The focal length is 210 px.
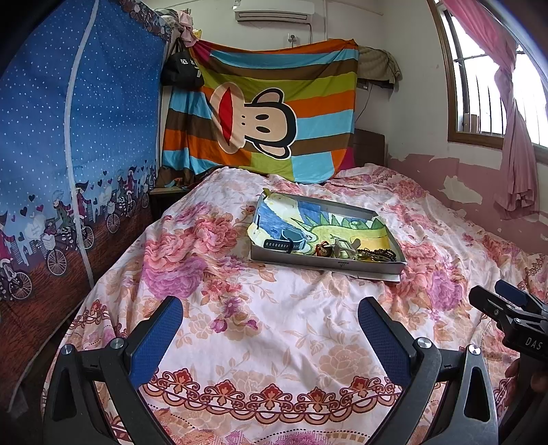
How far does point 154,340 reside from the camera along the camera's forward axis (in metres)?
0.07

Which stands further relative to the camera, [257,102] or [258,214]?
[257,102]

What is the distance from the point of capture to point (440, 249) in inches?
18.14

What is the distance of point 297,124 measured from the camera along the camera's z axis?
1.49m

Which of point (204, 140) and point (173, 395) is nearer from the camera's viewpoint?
point (173, 395)

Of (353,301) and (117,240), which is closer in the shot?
(353,301)

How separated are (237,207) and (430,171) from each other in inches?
60.26

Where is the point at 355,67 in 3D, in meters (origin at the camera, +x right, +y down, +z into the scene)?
(0.794, -1.602, 1.355)

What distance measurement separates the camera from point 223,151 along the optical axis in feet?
4.29

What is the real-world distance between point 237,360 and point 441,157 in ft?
5.57

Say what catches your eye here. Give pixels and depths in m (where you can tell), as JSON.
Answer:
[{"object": "shallow grey box tray", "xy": [325, 265], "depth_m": 0.404}, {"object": "dark-strapped watch", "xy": [284, 244], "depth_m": 0.375}, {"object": "pale clip", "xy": [339, 249], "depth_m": 0.421}, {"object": "floral bedspread", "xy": [240, 308], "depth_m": 0.270}, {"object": "striped monkey sheet", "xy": [267, 113], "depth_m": 1.478}, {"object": "blue fabric wardrobe", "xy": [69, 154]}]

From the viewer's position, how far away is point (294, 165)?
1406 millimetres

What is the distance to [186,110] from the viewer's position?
49.91 inches

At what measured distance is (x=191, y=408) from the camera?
5.86 inches

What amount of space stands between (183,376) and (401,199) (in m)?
1.40

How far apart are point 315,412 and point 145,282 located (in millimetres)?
294

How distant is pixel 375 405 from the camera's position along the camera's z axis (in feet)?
0.42

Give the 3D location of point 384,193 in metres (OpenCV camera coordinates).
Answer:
(0.714, -0.285, 1.170)
